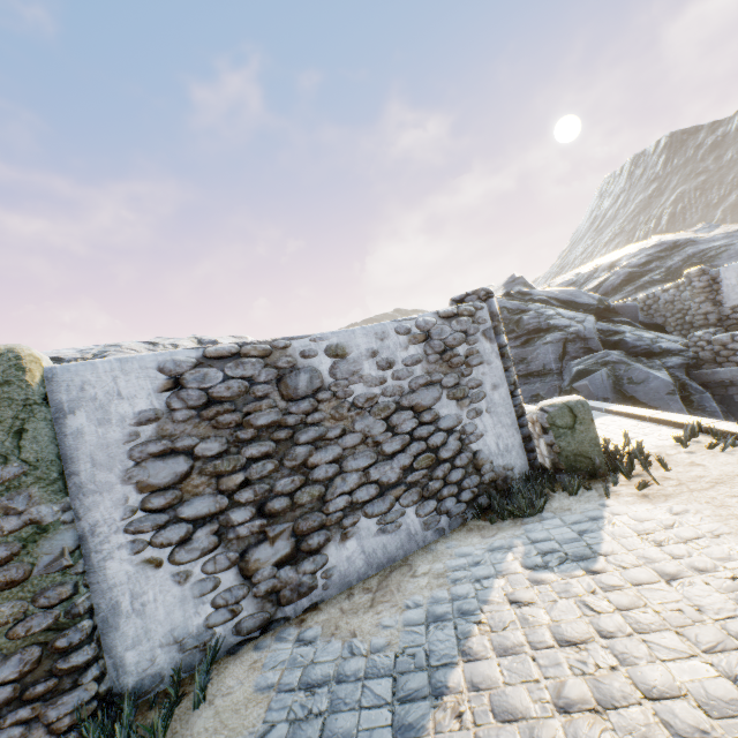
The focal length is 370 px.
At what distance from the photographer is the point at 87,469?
10.7ft

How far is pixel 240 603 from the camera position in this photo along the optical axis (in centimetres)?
364

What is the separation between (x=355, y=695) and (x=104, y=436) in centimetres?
298

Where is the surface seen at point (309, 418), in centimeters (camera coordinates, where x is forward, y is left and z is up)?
(426, 69, -57)

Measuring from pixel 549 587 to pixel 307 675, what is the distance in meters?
2.21

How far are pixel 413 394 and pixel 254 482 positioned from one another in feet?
7.47

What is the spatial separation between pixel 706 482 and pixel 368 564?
4.22 m

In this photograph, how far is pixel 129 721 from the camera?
2852 millimetres

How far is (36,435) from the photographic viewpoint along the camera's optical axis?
3.03m

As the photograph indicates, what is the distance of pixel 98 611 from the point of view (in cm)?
314

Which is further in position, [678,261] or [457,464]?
[678,261]

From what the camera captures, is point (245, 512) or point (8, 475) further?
point (245, 512)

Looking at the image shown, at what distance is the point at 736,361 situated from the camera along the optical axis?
433 inches

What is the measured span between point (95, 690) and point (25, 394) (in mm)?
2450

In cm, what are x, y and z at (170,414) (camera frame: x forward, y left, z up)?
(362, 195, -45)

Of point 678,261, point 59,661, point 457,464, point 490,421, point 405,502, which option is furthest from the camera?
point 678,261

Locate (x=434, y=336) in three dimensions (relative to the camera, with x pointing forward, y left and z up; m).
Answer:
(5.29, -0.93, 0.47)

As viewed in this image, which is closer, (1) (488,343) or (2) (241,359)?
(2) (241,359)

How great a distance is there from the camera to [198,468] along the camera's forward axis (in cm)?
366

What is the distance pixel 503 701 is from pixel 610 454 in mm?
4652

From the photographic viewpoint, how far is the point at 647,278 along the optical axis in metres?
20.4

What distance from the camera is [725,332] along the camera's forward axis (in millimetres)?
11836

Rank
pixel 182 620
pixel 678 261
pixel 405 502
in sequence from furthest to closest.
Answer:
pixel 678 261 > pixel 405 502 > pixel 182 620
